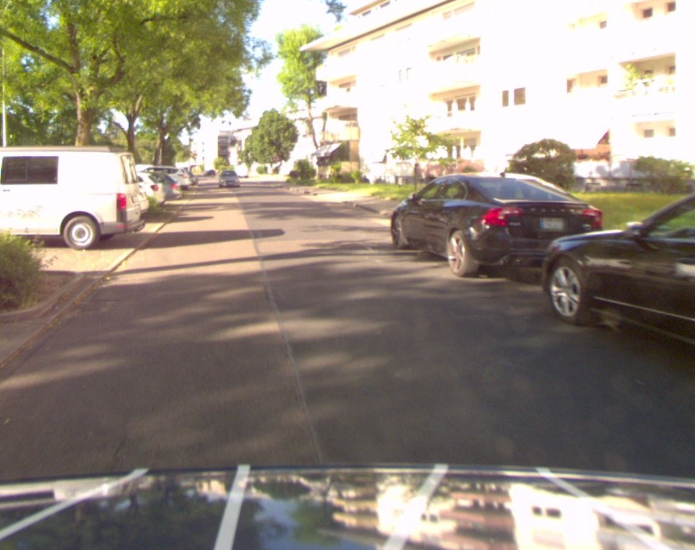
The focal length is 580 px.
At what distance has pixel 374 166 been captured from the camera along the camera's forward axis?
149 feet

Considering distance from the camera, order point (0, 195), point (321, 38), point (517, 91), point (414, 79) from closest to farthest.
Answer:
point (0, 195) < point (517, 91) < point (414, 79) < point (321, 38)

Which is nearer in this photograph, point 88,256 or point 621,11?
point 88,256

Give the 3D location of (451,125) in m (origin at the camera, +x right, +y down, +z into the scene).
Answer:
(5.83, -8.79, 35.04)

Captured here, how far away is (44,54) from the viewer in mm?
14664

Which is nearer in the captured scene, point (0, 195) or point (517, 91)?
point (0, 195)

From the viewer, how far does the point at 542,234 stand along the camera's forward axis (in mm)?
7798

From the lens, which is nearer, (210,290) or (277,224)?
(210,290)

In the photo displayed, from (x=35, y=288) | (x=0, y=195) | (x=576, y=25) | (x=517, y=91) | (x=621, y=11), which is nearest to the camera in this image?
(x=35, y=288)

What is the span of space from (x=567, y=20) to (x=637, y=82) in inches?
199

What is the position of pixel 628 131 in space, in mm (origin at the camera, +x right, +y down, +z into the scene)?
(12459, -6691, 28637)

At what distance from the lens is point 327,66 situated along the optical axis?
4729cm

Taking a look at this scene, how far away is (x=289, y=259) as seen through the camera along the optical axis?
393 inches

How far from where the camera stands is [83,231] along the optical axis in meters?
10.6

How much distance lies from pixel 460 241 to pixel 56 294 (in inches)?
214

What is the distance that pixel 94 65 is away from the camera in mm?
14976

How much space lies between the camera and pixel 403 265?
9808mm

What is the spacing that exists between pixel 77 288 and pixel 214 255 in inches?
137

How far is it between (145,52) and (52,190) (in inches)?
222

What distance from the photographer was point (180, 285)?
327 inches

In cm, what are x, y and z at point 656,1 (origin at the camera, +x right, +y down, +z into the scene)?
(1356, -1232, 2736)

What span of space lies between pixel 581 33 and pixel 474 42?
659cm

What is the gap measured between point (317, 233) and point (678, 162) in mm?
16170
